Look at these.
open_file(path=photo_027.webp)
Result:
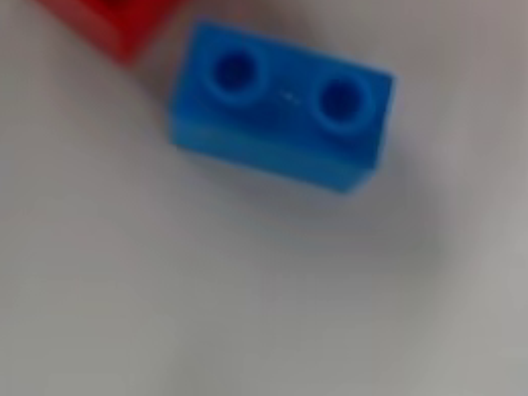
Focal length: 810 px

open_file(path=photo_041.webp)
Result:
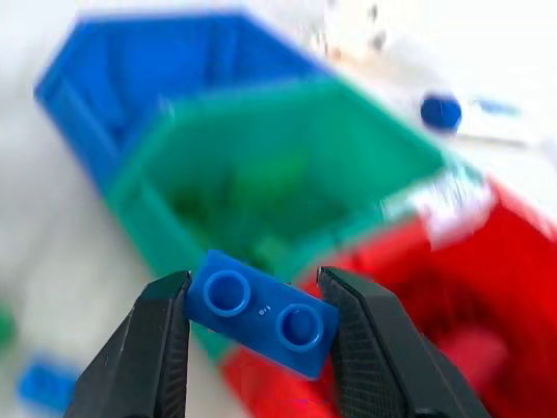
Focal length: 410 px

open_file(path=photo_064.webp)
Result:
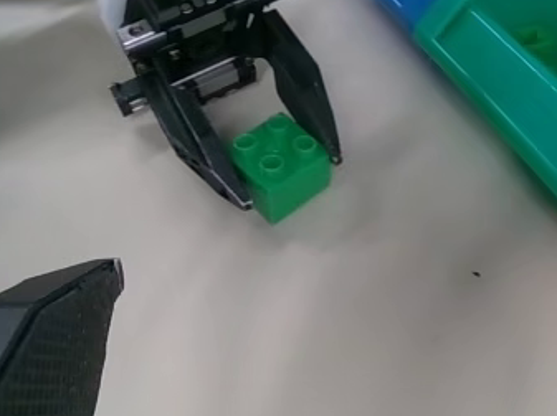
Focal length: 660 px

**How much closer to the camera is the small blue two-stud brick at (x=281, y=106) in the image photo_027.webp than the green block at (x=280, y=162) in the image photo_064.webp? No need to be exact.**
5 inches

